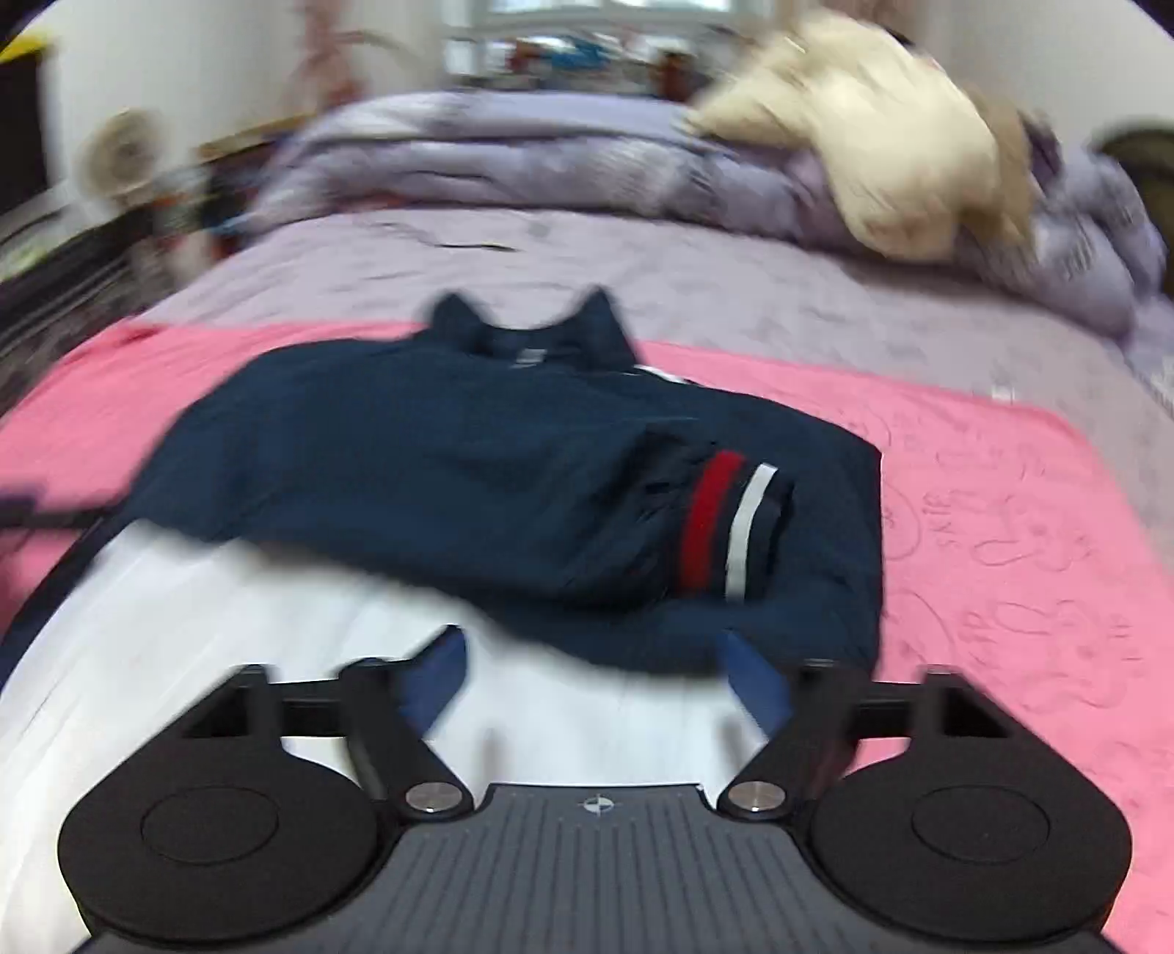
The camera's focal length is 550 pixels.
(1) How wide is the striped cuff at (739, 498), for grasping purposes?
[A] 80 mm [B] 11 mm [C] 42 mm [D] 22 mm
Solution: C
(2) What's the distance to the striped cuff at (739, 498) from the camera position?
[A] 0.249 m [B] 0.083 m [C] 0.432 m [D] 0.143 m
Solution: A
